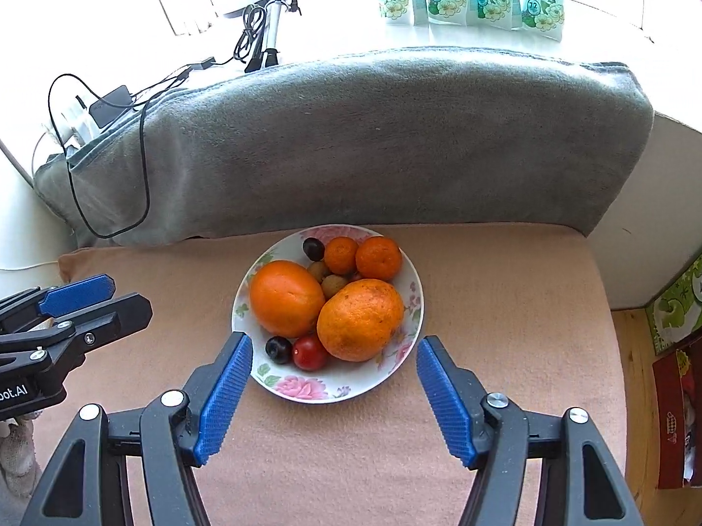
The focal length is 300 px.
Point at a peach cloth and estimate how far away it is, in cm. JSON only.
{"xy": [342, 495], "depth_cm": 19.4}
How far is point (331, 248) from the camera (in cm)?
28.3
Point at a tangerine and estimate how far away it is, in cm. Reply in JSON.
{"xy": [378, 258], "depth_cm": 25.7}
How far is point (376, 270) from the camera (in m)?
0.259
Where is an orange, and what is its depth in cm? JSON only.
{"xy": [358, 320], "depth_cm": 21.0}
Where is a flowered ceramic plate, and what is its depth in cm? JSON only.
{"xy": [342, 380], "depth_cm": 23.8}
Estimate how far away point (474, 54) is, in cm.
17.0
